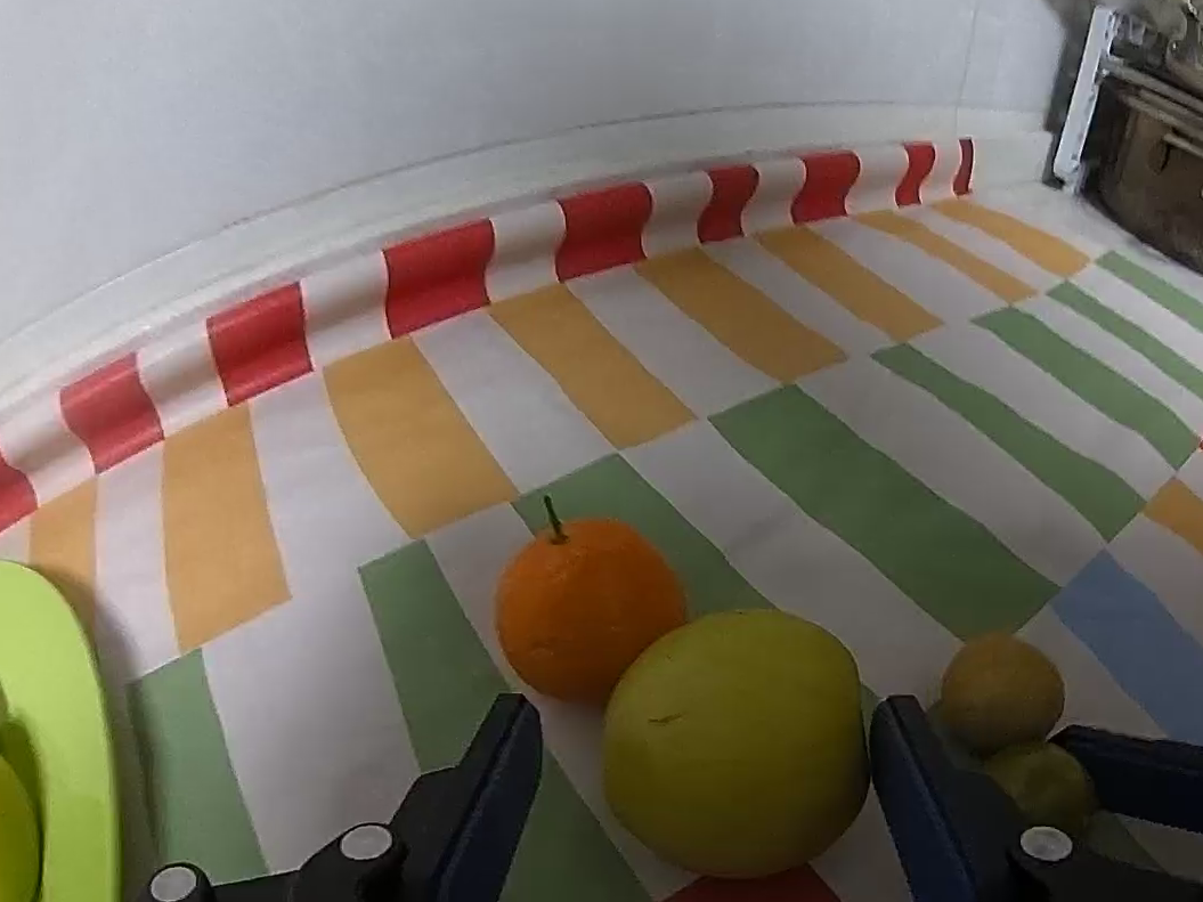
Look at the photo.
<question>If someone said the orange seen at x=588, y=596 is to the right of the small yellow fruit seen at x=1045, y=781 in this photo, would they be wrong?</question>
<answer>Yes</answer>
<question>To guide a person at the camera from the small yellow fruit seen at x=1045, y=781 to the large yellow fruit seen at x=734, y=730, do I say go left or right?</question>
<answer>Left</answer>
